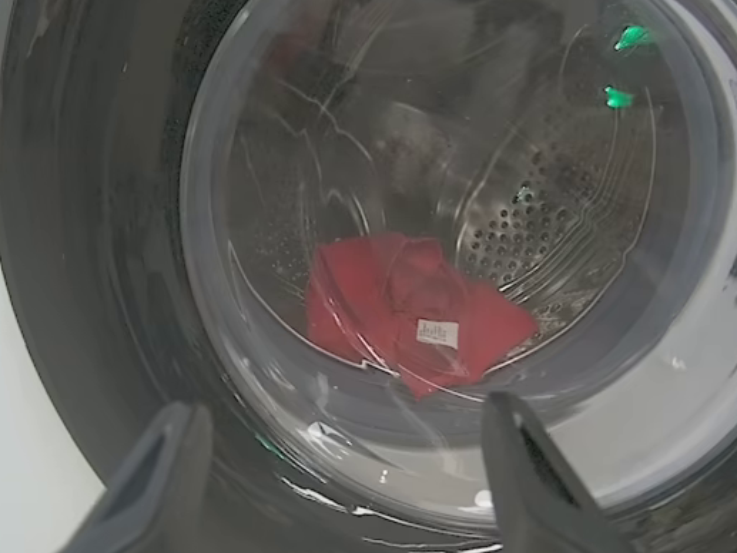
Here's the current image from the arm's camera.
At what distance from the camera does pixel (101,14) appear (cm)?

about 30 cm

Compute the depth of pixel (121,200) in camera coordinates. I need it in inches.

about 14 in

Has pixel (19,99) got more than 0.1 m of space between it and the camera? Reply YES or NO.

YES

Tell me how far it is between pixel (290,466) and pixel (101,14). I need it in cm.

about 25 cm

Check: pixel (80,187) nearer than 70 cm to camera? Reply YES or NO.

YES

